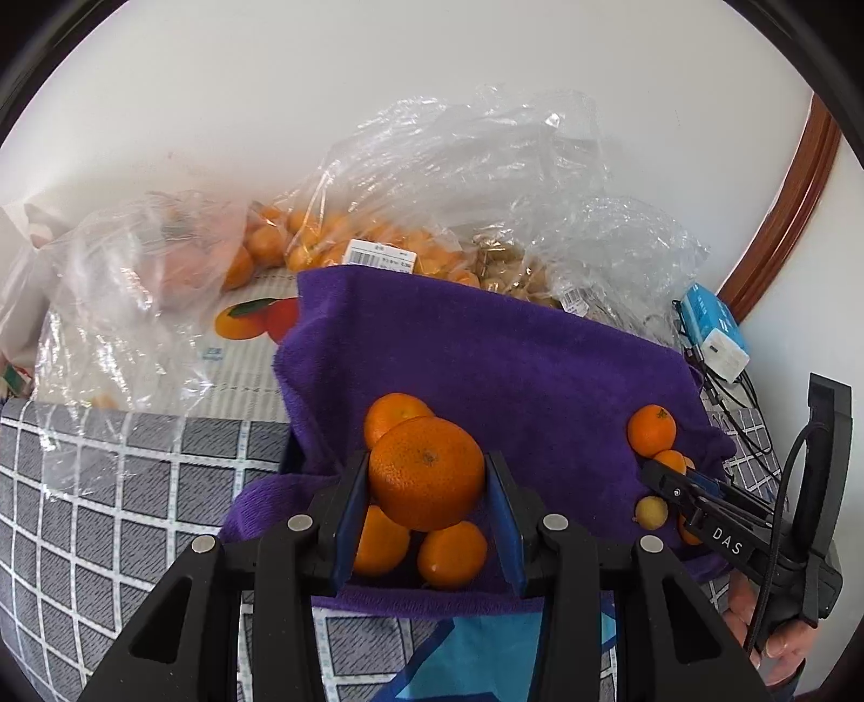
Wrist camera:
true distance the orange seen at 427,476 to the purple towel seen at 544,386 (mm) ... 166
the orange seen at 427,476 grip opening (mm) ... 38
